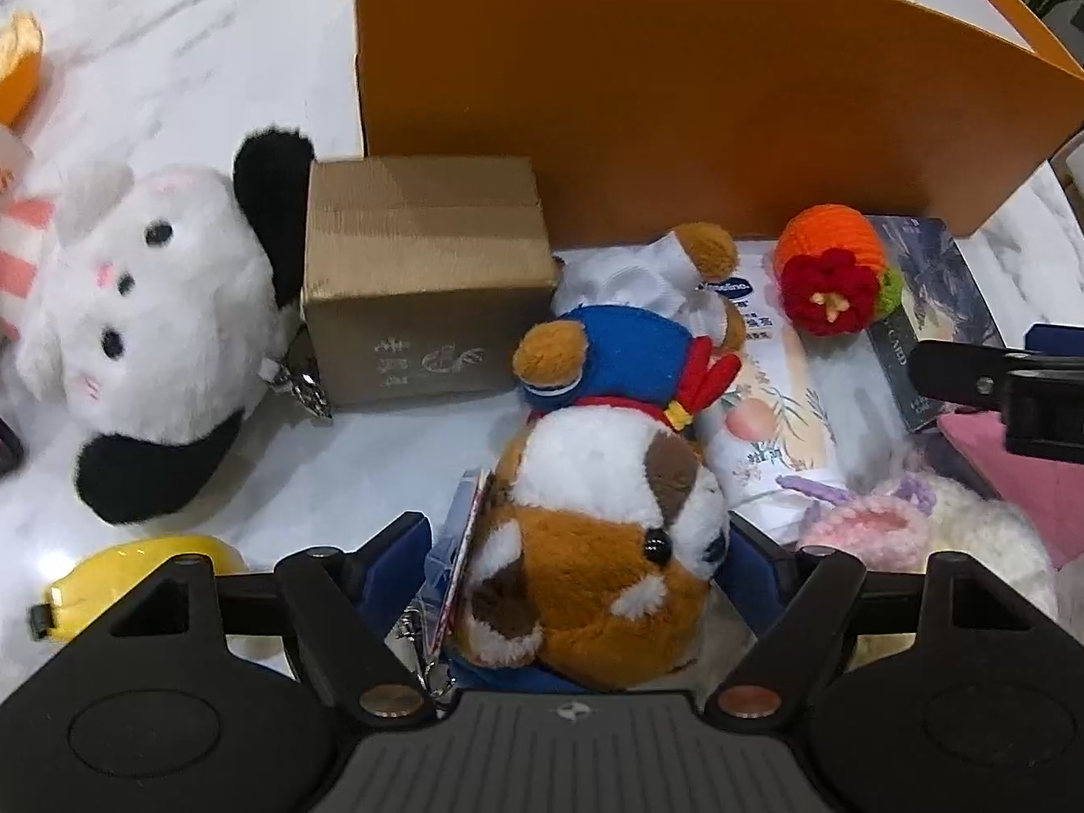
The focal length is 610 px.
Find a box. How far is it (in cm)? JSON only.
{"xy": [428, 265], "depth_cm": 13.4}
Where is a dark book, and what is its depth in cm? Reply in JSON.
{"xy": [944, 306], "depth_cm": 20.4}
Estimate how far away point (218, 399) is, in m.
0.130
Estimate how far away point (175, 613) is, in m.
0.077
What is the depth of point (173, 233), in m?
0.117
